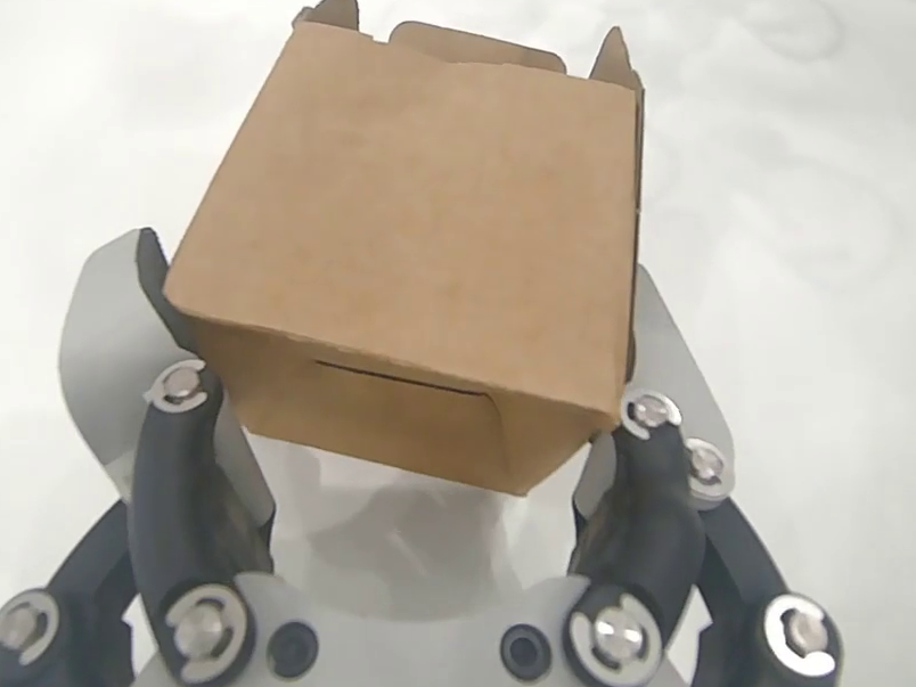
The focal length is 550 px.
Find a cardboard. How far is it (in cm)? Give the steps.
Position in the image: (405, 268)
Endpoints: (204, 196), (634, 274)
Size in pixels = √((634 - 204)² + (274 - 196)²) = 437 px
True size ≈ 8.0 cm
Depth = focal length × true size / size in pixels = 550 × 8.0 / 437 = 10.1 cm
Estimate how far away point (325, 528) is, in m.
0.14
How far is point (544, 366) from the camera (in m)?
0.09
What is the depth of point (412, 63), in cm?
12.4
